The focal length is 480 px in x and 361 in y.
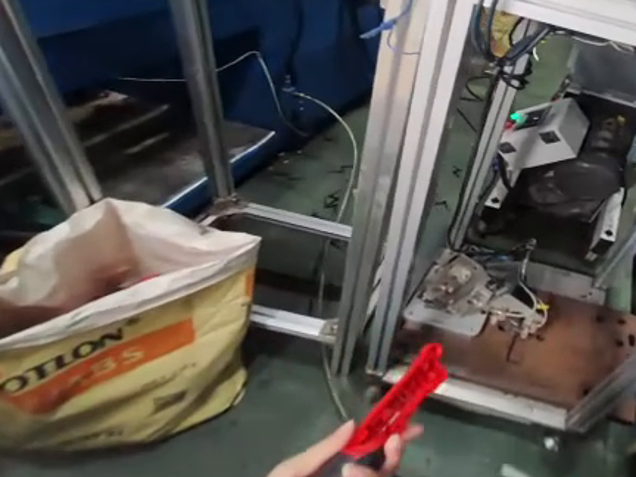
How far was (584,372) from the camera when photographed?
3.728ft

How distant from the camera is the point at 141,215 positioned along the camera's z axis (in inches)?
43.52

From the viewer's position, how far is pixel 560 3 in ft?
1.026

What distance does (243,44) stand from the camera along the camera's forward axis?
1.389 metres

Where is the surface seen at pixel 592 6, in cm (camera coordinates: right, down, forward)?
(19.7, -23.6, 30.2)

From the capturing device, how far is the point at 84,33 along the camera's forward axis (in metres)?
1.299

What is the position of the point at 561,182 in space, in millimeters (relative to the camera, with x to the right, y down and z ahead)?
(663, -177, 1307)

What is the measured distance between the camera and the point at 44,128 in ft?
2.995

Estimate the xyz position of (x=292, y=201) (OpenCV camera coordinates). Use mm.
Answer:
(-85, -166, 1872)

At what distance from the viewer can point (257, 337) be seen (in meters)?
1.534

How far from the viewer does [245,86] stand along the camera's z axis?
1.673m

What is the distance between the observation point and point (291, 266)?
1794 mm
